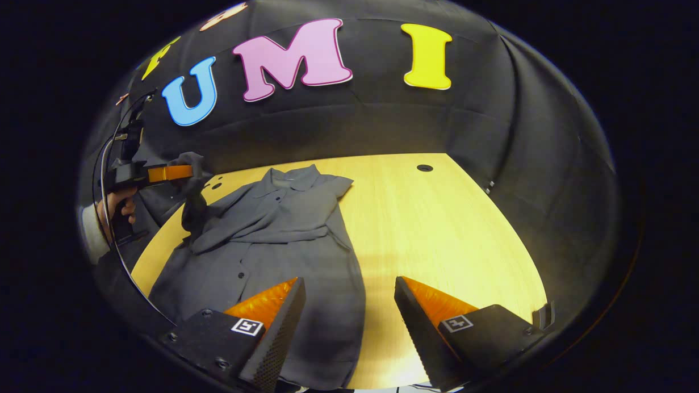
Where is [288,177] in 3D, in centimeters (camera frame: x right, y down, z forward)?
(-20.5, -7.4, 59.1)

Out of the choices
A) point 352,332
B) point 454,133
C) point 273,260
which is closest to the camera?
point 352,332

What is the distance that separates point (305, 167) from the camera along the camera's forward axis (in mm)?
654

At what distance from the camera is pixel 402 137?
0.603 m

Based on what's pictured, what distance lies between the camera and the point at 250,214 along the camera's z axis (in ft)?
1.392

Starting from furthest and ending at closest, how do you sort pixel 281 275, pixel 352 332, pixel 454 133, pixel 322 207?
pixel 454 133, pixel 322 207, pixel 281 275, pixel 352 332

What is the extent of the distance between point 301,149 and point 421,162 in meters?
0.435

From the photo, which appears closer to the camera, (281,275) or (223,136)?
(281,275)

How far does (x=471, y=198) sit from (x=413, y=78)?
0.426 meters

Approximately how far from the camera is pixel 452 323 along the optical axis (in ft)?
0.187

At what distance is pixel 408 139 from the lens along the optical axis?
1.990ft

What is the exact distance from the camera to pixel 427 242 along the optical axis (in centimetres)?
29.7

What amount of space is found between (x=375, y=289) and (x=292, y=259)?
0.508 ft

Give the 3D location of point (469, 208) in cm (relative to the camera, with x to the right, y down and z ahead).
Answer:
(28.0, 2.7, 35.7)

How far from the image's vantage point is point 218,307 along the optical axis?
0.619 feet

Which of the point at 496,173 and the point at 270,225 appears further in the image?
the point at 496,173

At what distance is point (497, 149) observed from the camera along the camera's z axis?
514 mm

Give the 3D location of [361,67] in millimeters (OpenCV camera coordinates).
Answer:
(36, -424, 402)

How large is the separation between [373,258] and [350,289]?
7.4 cm

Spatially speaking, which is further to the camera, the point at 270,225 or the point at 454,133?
the point at 454,133

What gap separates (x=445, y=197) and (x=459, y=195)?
0.153 feet

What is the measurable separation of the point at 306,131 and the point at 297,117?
0.224 feet

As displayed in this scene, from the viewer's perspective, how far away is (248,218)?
394 millimetres
